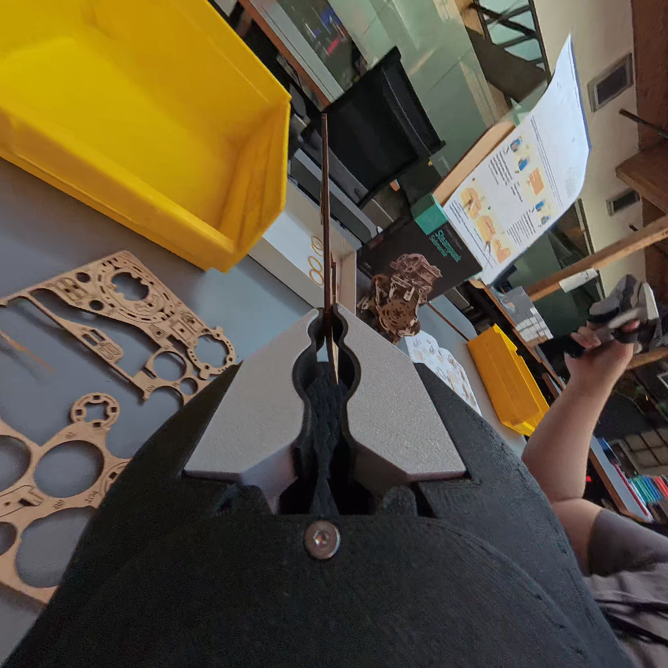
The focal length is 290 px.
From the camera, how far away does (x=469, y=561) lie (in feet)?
0.15

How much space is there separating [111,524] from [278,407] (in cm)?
4.0

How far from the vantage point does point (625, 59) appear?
3.45 m

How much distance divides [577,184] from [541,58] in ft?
14.22

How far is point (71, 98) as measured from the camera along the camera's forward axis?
25.1 centimetres

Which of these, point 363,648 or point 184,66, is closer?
point 363,648

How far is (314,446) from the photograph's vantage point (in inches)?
10.07

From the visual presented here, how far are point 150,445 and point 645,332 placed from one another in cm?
67.1

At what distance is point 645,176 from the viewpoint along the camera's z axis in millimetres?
4195

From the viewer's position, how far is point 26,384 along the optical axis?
0.485 ft

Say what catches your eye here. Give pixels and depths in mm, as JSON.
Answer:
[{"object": "laser-cut wooden sheet", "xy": [107, 318], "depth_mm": 191}, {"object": "instruction sheet", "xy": [530, 168], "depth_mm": 631}, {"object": "smaller yellow bin", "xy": [507, 379], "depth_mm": 818}, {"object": "big yellow bin", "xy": [140, 115], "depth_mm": 306}, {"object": "dark kit box", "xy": [420, 247], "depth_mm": 528}, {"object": "thin wooden sheet", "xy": [325, 213], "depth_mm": 155}]

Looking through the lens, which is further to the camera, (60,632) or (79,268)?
(79,268)

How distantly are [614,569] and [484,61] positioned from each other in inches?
192.26

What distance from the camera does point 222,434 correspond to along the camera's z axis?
0.238 ft

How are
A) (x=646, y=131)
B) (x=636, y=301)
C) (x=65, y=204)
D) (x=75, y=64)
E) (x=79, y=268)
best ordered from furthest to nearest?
1. (x=646, y=131)
2. (x=636, y=301)
3. (x=75, y=64)
4. (x=65, y=204)
5. (x=79, y=268)

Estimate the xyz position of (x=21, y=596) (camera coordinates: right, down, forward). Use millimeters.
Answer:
(-127, 107, 117)

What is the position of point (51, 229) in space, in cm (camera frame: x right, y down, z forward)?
(-18.7, -6.9, 19.2)

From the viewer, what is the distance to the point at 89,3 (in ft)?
0.97
